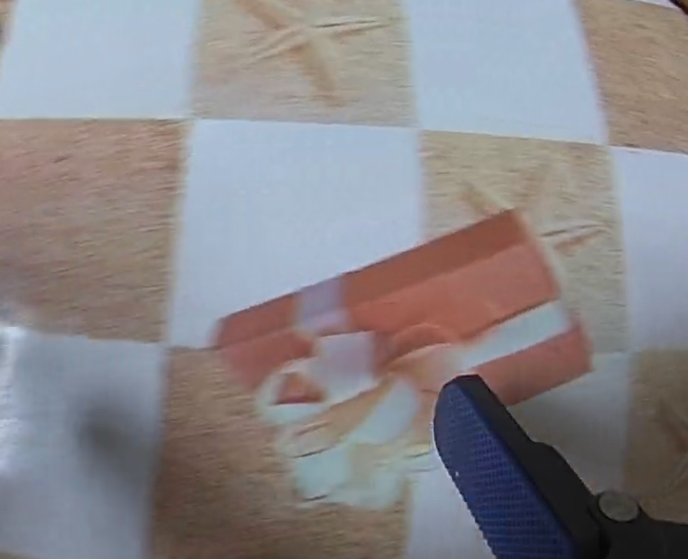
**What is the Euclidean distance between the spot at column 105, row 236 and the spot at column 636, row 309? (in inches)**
6.1 inches

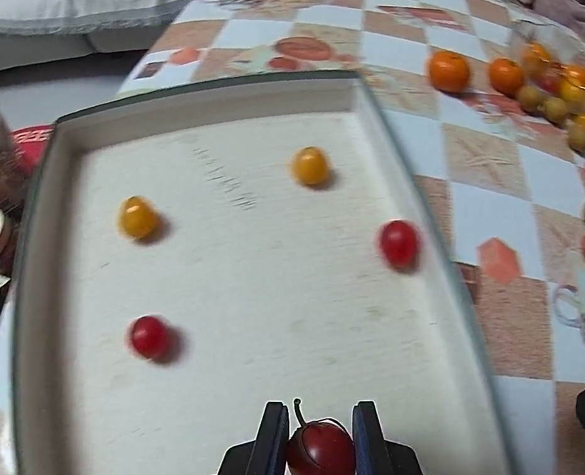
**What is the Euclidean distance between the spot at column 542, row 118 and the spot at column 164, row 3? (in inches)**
36.4 inches

